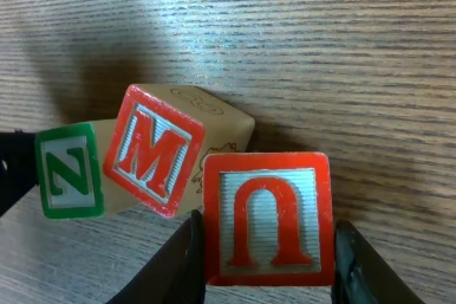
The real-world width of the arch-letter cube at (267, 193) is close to 3 centimetres.
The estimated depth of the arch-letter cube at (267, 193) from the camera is 9 centimetres.
